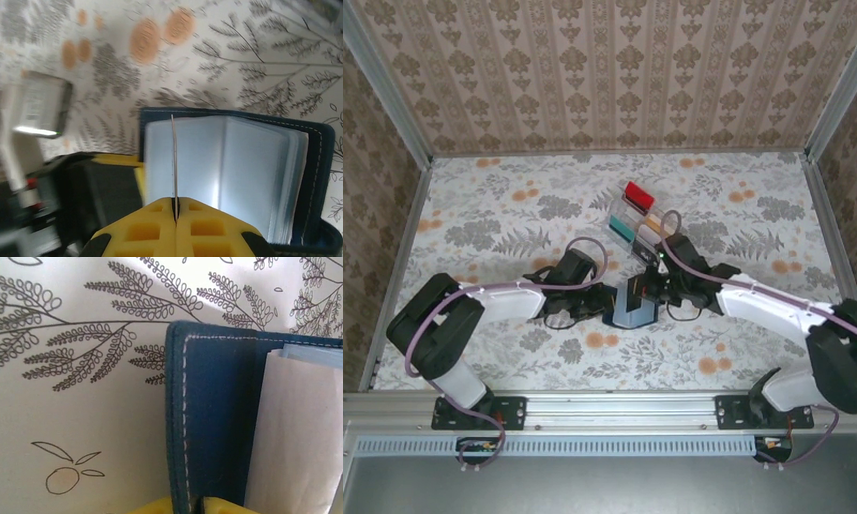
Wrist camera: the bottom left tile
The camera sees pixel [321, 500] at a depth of 7 cm.
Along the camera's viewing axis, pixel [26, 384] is 7 cm out.
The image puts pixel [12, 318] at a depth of 7 cm.
